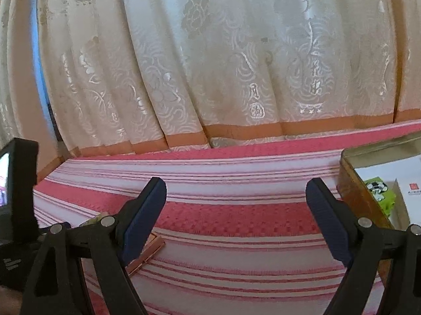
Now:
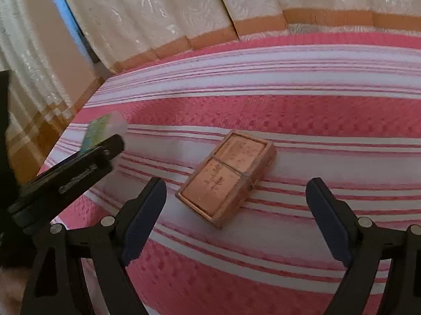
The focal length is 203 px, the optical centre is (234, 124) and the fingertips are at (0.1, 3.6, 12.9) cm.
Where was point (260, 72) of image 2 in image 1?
[183, 182]
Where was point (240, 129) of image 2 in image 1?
[162, 228]
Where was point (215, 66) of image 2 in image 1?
[150, 172]
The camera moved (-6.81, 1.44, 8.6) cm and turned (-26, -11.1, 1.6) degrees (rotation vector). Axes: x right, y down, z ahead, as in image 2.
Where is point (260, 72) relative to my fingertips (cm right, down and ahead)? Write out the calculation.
In image 1: (183, 182)
Lens distortion: too large to triangulate
Estimated depth ≈ 25.4 cm
Right of the camera ≈ 3.2 cm
Down from the camera ≈ -6.7 cm
From the fingertips = (right, down, depth) − fingertips = (3.2, -6.7, 25.4) − (0.1, 3.6, 12.9) = (3.1, -10.3, 12.5) cm
Is that point where the fingertips would close? no
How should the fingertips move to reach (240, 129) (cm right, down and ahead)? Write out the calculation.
In image 1: (162, 228)
Lens distortion: too large to triangulate
Estimated depth ≈ 19.3 cm
Right of the camera = (x − centre x) × depth ÷ focal length = (240 − 234) × 19.3 ÷ 203 = 0.6 cm
Down from the camera = (y − centre y) × depth ÷ focal length = (129 − 124) × 19.3 ÷ 203 = 0.5 cm
From the fingertips = (right, down, depth) − fingertips = (0.6, 0.5, 19.3) − (0.1, 3.6, 12.9) = (0.5, -3.1, 6.4) cm
Is that point where the fingertips would close? no
